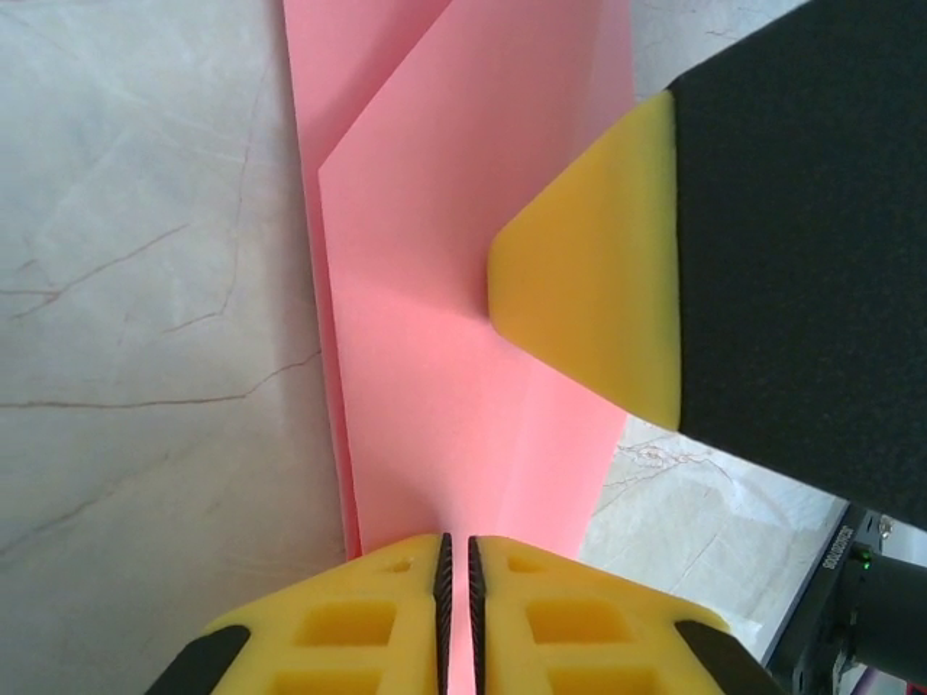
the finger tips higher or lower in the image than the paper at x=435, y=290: Lower.
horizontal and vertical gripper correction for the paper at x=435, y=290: 4 mm to the left, then 38 mm up.
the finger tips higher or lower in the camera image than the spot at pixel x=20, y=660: Higher.
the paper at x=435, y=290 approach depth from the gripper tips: 25 mm.
